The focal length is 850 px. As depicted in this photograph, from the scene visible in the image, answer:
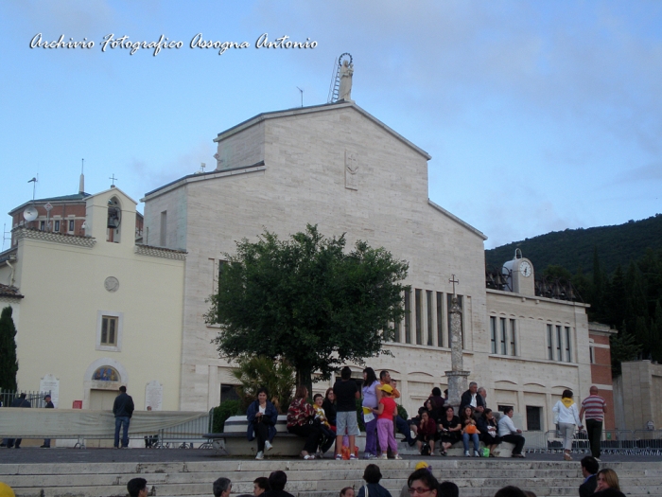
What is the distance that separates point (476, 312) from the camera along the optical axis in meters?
42.7

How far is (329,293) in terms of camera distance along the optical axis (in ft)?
87.5

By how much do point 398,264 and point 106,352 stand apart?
11.4m

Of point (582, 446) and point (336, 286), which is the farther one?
point (582, 446)

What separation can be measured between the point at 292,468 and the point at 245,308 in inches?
554

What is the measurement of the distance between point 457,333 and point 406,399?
8.46 metres

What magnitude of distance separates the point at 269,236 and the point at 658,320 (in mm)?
43805

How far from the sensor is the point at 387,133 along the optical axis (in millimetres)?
41500

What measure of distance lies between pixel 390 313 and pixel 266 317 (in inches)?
161

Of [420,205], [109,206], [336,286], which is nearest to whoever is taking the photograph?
[336,286]

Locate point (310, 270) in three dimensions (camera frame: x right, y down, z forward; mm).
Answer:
(-641, 686, 26828)

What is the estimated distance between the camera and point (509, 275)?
47.2 m

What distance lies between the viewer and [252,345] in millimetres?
26344

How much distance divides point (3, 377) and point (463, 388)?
1573cm

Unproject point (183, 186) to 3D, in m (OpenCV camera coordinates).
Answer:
(-6.01, -2.51, 34.75)

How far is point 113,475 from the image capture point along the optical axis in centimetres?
1134

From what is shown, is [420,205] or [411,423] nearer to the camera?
[411,423]

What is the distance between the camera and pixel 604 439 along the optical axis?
3916cm

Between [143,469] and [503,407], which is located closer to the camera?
[143,469]

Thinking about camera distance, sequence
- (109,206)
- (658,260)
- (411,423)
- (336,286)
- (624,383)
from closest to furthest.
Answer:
(411,423) < (336,286) < (109,206) < (624,383) < (658,260)

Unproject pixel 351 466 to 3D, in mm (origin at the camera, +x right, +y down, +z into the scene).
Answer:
(326, 3484, 13625)

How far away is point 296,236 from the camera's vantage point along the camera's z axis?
28484 millimetres

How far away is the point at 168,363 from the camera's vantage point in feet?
108
